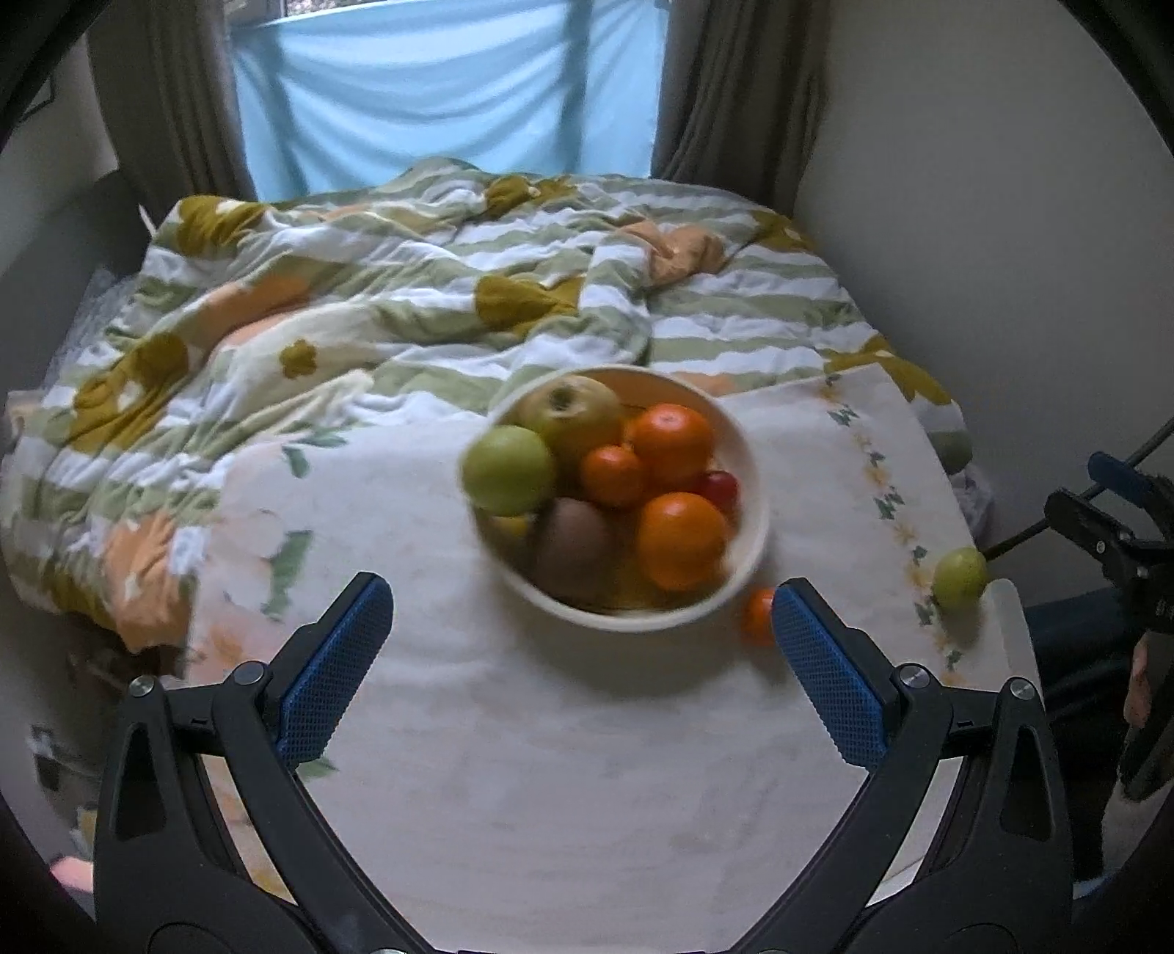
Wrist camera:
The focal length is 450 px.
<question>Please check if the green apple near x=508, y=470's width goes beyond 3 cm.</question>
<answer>Yes.</answer>
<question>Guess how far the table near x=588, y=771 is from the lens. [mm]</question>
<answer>Roughly 212 mm from the viewpoint.</answer>
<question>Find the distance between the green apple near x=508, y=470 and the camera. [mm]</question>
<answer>Somewhere near 245 mm.</answer>
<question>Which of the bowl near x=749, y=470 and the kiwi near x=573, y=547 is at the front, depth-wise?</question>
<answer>The kiwi is nearer.</answer>
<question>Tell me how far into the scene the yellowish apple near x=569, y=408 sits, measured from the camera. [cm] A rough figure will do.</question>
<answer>Roughly 28 cm.</answer>
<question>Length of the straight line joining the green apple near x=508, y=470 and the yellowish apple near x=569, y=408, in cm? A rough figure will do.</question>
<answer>6 cm or so.</answer>
